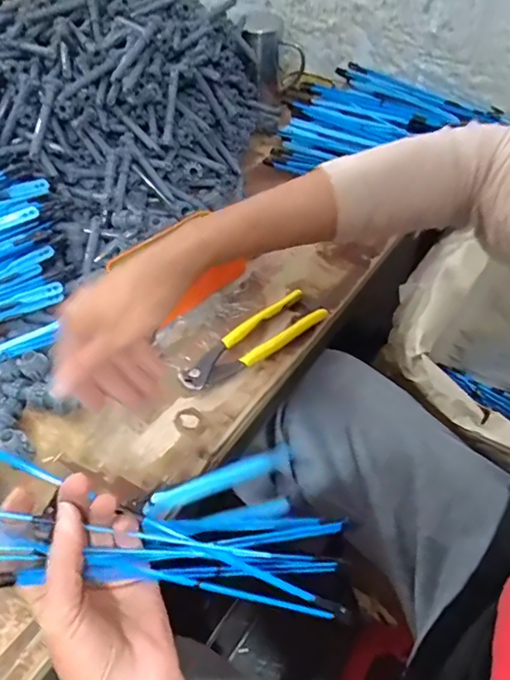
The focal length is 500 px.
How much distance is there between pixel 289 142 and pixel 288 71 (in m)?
0.216

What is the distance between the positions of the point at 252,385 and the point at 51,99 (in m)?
0.400

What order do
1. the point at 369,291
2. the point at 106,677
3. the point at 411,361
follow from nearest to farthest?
1. the point at 106,677
2. the point at 411,361
3. the point at 369,291

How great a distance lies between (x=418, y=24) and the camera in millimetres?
659

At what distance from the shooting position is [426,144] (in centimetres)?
33.1

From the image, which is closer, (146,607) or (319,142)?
(146,607)

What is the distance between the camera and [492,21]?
0.613 metres

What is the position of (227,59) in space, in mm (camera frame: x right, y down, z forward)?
(-35, -355, 636)

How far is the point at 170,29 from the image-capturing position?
2.054 feet

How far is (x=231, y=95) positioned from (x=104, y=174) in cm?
21.1

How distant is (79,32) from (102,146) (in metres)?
0.150

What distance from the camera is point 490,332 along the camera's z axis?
2.857 feet

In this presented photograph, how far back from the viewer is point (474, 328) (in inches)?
34.86

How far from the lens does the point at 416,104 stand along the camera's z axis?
686 mm

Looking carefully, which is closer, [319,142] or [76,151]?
[76,151]

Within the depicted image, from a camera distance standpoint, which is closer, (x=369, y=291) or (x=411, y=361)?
(x=411, y=361)

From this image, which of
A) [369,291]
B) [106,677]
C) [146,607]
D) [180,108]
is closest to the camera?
[106,677]

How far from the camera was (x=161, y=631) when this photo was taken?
11.89 inches

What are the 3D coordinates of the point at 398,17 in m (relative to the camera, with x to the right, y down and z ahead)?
(0.192, -0.430, 0.670)

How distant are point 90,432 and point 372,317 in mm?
838

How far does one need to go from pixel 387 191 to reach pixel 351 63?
49.6 centimetres

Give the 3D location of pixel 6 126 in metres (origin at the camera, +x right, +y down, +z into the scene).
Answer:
(-0.288, -0.248, 0.581)

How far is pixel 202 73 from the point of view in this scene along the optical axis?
61.9cm
